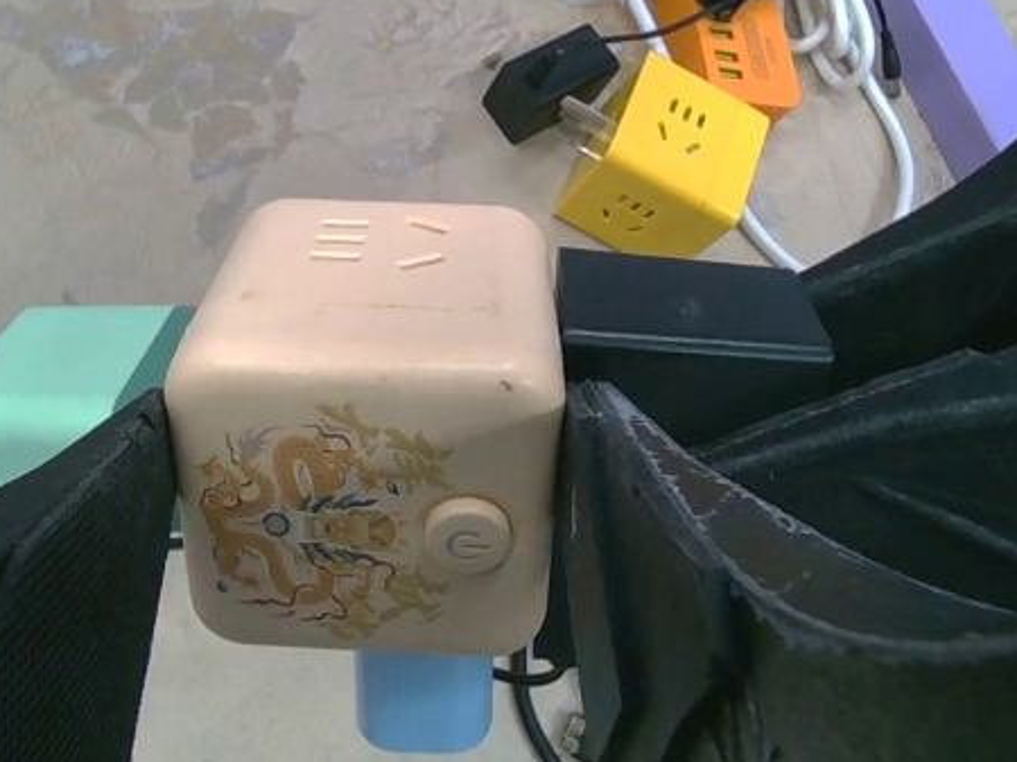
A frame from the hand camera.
Moving the black plug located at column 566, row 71 and the beige cube socket only sideways so that one eclipses the other as seen from the camera, which does the eclipsing, the beige cube socket or the black plug?
the beige cube socket

Wiping the photo from its left edge toward its right edge, which gets reached sooner, the black plug or the beige cube socket?
the beige cube socket

Wiping the photo from its left edge toward its right edge, which gets reached sooner, the black plug or the beige cube socket?
the beige cube socket

